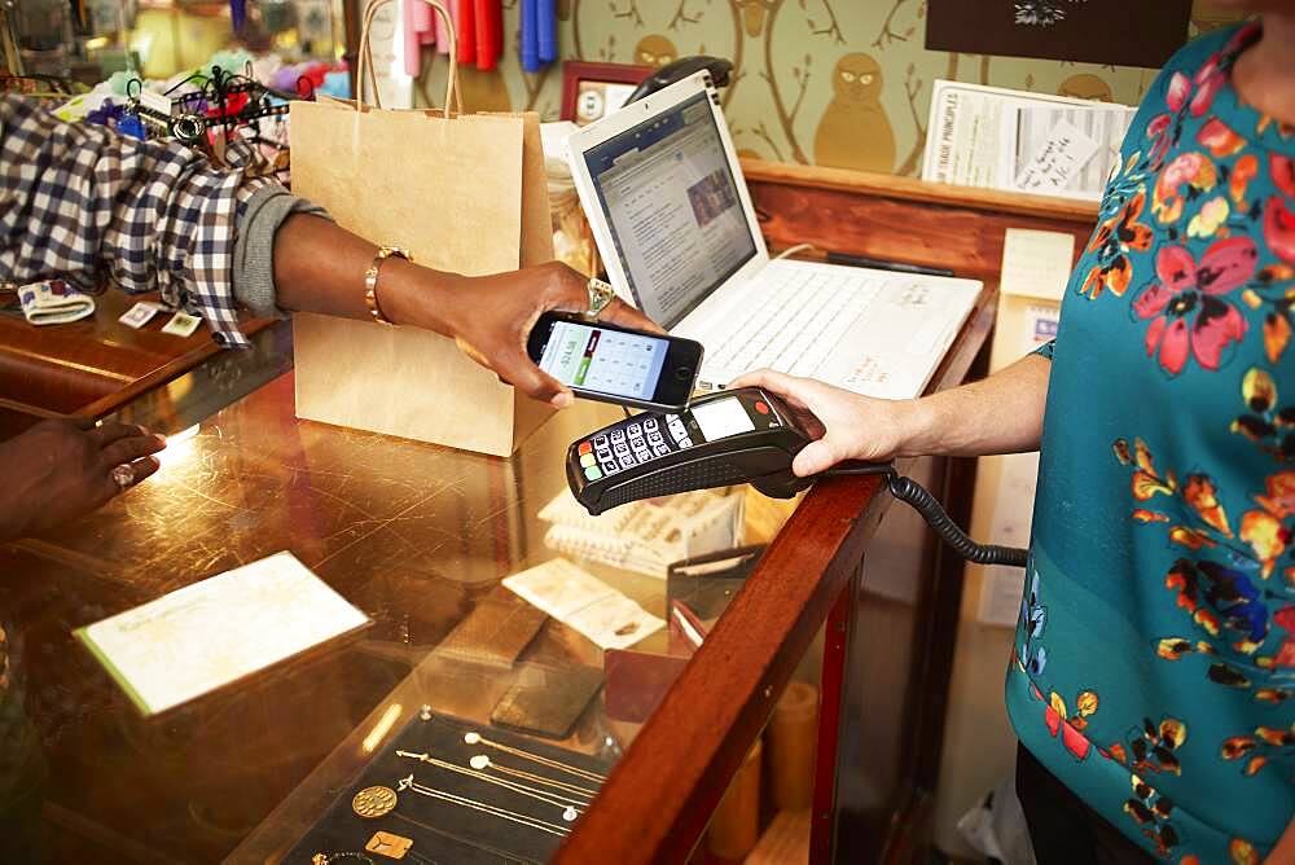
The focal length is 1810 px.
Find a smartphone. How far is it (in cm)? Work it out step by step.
Pixel: (615, 361)
Opposite edges: (527, 339), (696, 381)
Span in the image = √((696 - 527)² + (381 - 339)²) = 174 px
Physical span ≈ 12.1 cm
Distance from the camera = focal length × physical span / span in the image = 1810 × 12.1 / 174 = 125.9 cm
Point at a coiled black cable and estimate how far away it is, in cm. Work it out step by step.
Pixel: (939, 517)
Opposite edges: (841, 465), (1022, 566)
Span in the image = √((1022 - 841)² + (566 - 465)²) = 207 px
Physical span ≈ 14.7 cm
Distance from the camera = focal length × physical span / span in the image = 1810 × 14.7 / 207 = 128.5 cm
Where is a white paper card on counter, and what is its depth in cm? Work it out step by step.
Pixel: (219, 632)
Opposite edges: (102, 663), (341, 596)
Span in the image = √((341 - 102)² + (663 - 596)²) = 248 px
Physical span ≈ 15.6 cm
Distance from the camera = focal length × physical span / span in the image = 1810 × 15.6 / 248 = 113.9 cm
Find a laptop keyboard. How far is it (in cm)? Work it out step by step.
Pixel: (795, 320)
Opposite edges: (707, 365), (876, 277)
Span in the image = √((876 - 707)² + (365 - 277)²) = 191 px
Physical span ≈ 15.8 cm
Distance from the camera = focal length × physical span / span in the image = 1810 × 15.8 / 191 = 149.7 cm
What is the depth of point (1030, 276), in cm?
169.4
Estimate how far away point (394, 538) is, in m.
1.24
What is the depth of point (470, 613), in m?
1.16
